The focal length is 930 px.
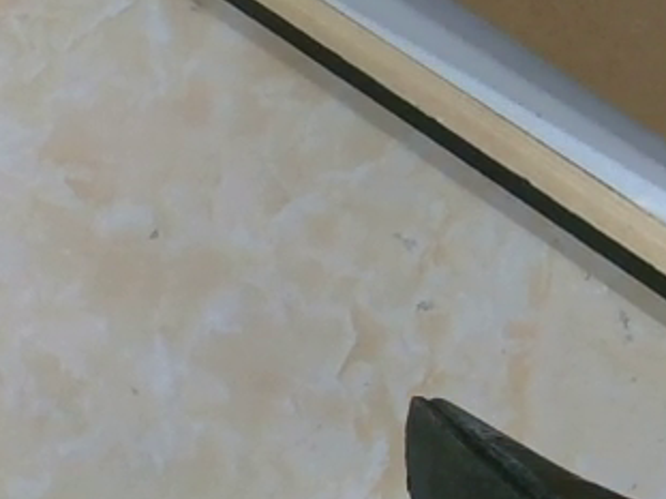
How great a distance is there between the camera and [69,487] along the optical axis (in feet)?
1.134

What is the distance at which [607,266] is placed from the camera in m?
0.358

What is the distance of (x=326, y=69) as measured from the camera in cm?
38.3

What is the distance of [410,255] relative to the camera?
0.363m

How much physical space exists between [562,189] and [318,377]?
0.110 m

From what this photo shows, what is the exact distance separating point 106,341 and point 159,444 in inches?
1.83

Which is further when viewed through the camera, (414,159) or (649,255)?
(414,159)

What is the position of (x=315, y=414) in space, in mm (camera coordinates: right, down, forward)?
(-7, 62, 349)

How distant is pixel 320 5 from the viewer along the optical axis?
37.4 cm

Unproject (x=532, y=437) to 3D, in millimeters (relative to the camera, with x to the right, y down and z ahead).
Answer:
(68, 67, 344)

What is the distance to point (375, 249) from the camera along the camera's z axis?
1.193 ft

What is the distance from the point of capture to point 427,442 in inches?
5.62

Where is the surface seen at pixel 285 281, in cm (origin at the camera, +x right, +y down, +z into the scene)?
(-1.9, 1.3, 36.2)

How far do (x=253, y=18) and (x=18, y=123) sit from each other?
4.29 inches

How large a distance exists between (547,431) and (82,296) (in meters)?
0.182

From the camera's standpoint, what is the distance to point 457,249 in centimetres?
36.2

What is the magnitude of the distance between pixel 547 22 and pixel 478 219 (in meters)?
0.073

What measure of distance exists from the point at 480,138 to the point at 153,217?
128 millimetres

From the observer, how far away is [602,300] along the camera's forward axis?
0.355 m
